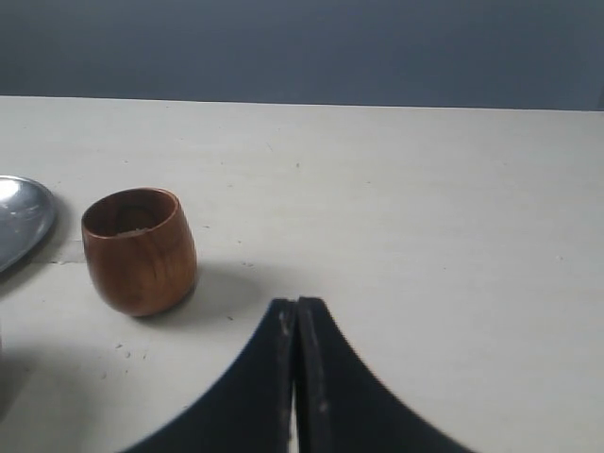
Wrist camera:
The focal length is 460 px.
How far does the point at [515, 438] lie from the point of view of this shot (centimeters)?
27.0 cm
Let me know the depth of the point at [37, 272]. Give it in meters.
0.398 m
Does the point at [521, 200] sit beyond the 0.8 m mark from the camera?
no
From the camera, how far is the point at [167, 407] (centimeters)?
29.0 cm
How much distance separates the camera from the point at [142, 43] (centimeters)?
87.3 cm
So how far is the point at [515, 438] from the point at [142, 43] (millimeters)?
855 mm
